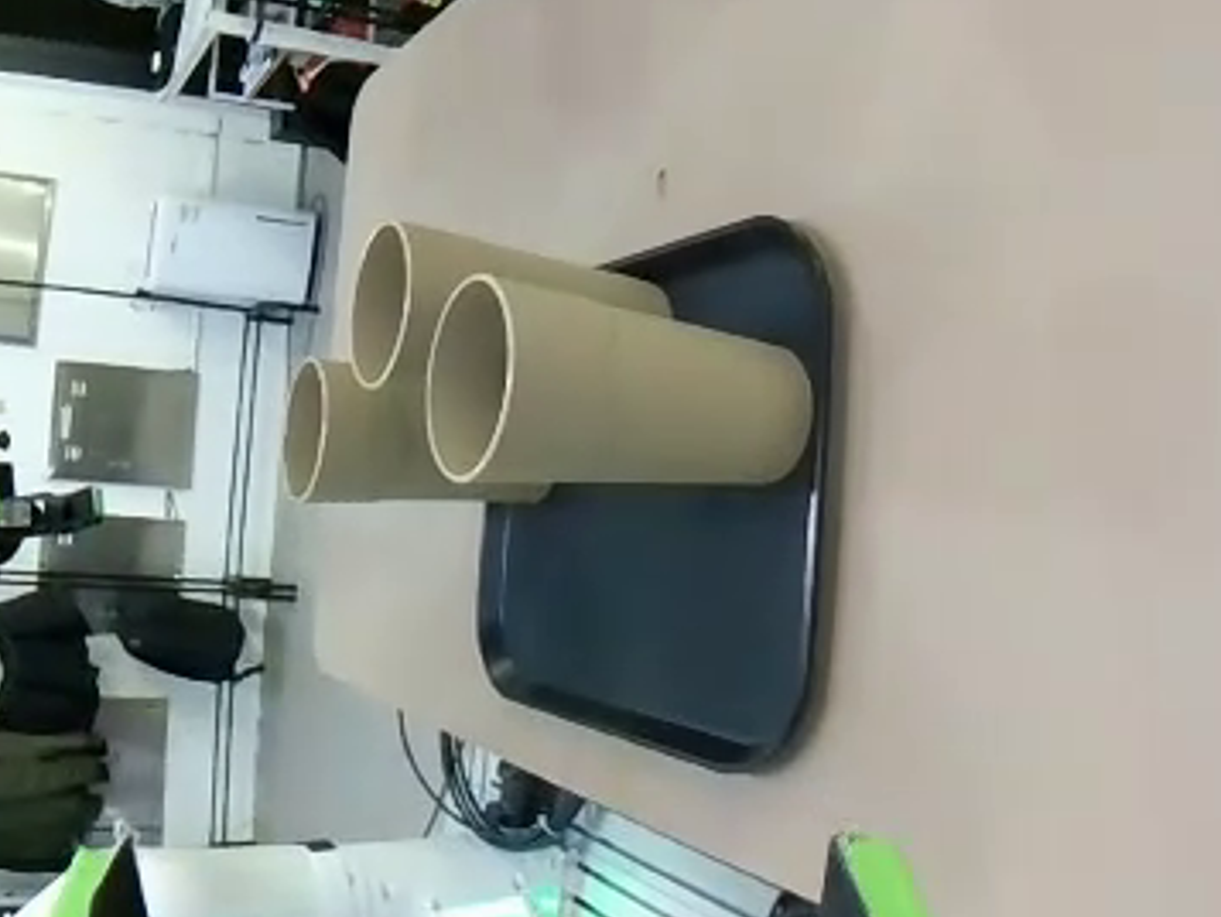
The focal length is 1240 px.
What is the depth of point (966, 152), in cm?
45.8
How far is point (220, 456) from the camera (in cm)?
447.8
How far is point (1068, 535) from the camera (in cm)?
40.6
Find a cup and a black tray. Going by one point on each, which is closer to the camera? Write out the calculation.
Cup: pixel (552, 388), depth ≈ 47.9 cm
Black tray: pixel (648, 617), depth ≈ 66.1 cm
Comparison: 47.9 < 66.1
Closer to the camera: cup
